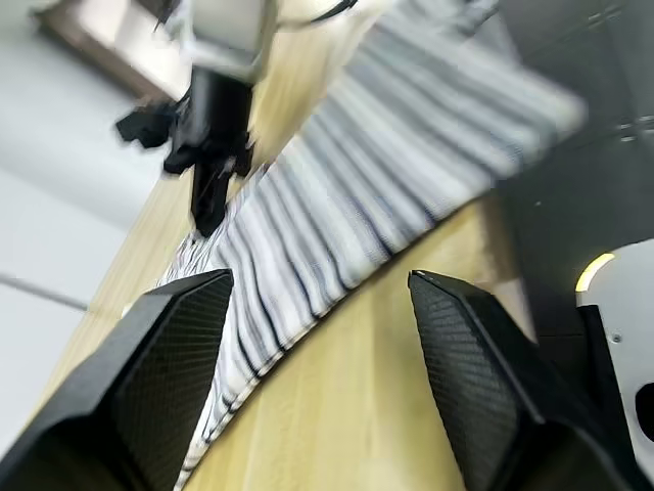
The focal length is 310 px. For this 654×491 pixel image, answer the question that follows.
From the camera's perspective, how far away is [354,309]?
0.143 meters

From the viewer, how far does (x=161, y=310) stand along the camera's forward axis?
0.066 metres

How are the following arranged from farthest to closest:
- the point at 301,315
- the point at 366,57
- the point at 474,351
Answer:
the point at 366,57 → the point at 301,315 → the point at 474,351

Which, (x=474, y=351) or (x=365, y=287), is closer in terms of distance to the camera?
(x=474, y=351)

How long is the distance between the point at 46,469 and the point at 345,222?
0.440ft

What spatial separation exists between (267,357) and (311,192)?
0.098m

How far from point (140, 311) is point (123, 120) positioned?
0.266 m

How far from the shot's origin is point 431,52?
15.9 cm

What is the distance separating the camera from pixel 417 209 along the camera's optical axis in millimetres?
130

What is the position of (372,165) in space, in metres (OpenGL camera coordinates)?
(0.022, 0.050, -0.158)

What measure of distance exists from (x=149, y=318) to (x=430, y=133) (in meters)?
0.133

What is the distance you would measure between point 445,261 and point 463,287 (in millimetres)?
47

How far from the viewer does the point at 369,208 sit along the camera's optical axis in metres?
0.149

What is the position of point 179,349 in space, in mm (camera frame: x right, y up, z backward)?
(-33, -19, -68)

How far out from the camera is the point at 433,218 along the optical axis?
0.125 metres

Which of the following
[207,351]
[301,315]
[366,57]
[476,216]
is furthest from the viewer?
[366,57]

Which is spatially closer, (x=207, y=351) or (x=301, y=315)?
(x=207, y=351)

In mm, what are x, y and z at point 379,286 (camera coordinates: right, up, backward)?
(22, -11, -136)

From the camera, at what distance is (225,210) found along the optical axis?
26.5 cm

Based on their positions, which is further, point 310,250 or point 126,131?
point 126,131

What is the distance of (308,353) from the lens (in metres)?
0.154

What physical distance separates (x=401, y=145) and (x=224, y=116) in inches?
5.76

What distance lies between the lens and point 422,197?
0.131 meters
